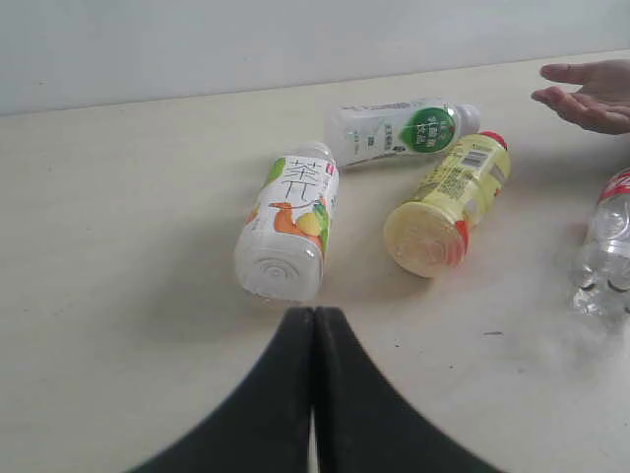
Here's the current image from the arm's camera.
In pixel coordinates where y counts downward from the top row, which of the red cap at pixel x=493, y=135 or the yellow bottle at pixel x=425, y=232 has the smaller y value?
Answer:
The red cap
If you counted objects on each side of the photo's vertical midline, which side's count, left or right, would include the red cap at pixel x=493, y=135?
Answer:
Right
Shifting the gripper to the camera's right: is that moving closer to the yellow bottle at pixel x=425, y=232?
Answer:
Yes
